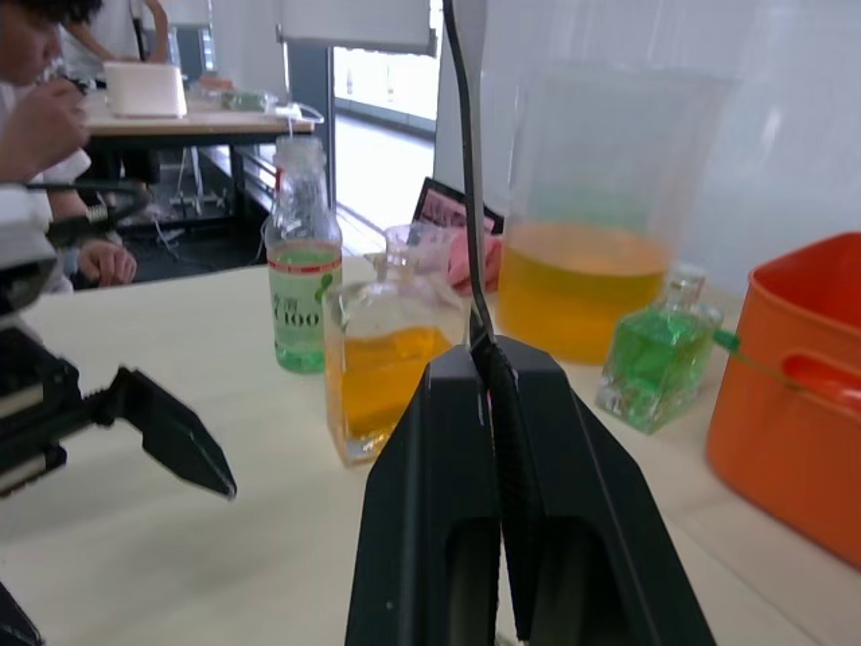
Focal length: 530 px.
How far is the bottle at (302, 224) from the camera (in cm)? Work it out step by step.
Actual size: about 20.0 cm
Endpoints: (302, 136), (302, 372)
Size in the image = 372 - 136 = 236 px
Depth = focal length * actual size / size in the image = 530 * 20.0 / 236 = 44.9 cm
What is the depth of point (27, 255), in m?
0.18
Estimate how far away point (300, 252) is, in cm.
43.8
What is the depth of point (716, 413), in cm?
37.0
